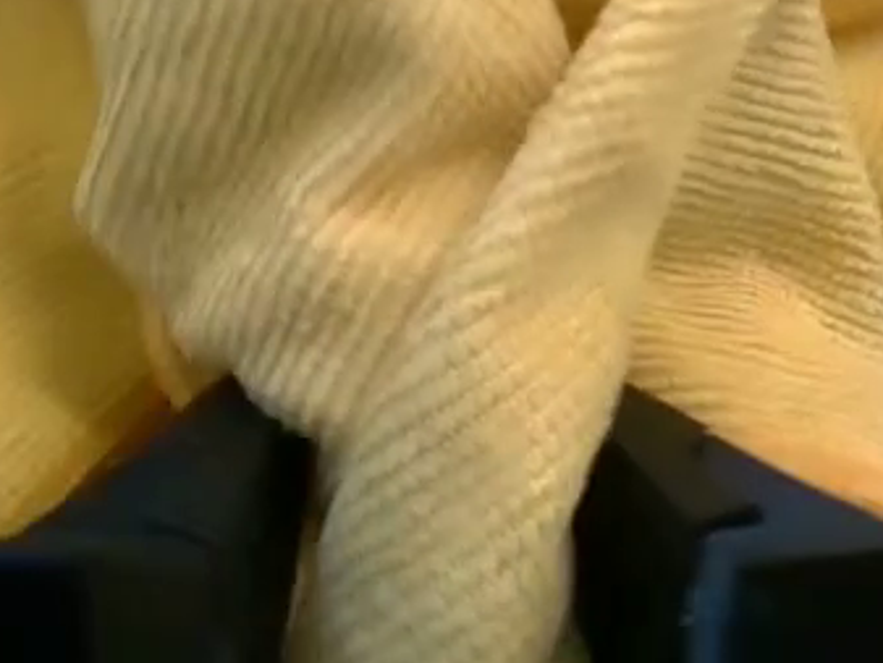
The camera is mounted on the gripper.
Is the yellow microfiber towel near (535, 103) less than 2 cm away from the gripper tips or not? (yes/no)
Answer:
no
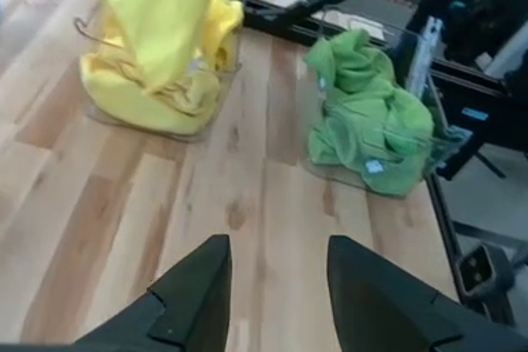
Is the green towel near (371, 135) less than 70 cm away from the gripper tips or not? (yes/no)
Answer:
yes
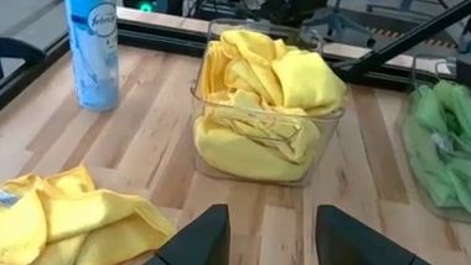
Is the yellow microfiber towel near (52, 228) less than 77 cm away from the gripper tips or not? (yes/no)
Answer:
yes
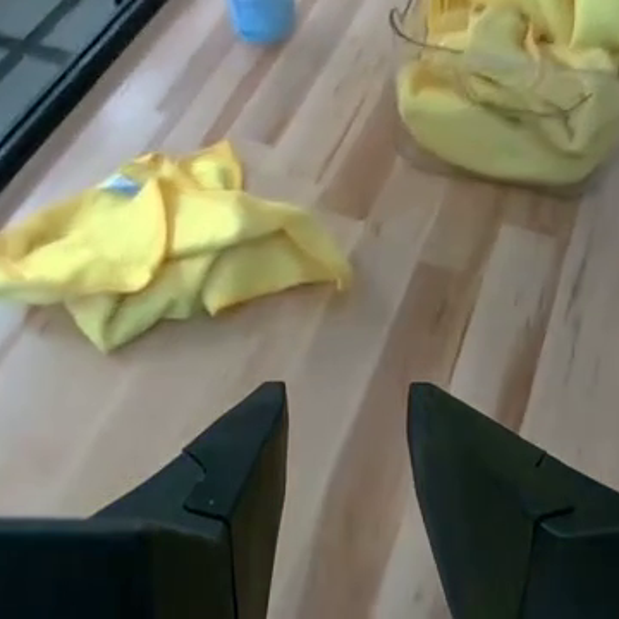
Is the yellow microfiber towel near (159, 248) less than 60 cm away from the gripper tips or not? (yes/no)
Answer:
yes
